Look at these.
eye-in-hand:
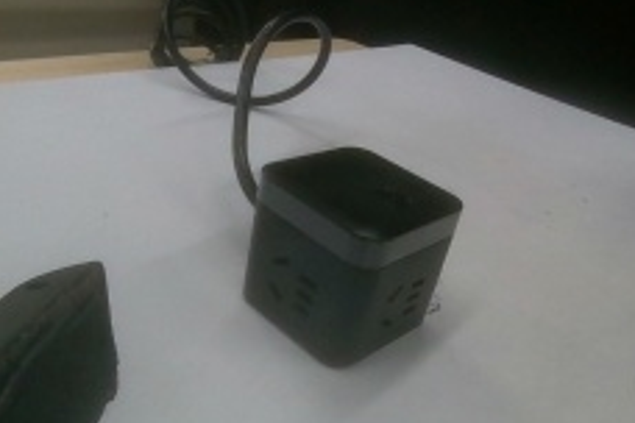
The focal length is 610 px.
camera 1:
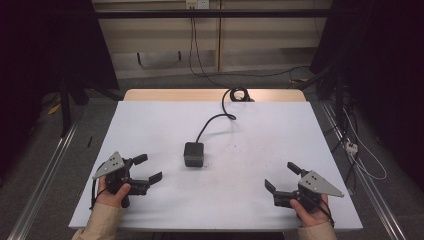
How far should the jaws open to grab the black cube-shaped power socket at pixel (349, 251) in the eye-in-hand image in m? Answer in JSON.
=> {"value_m": 0.075}
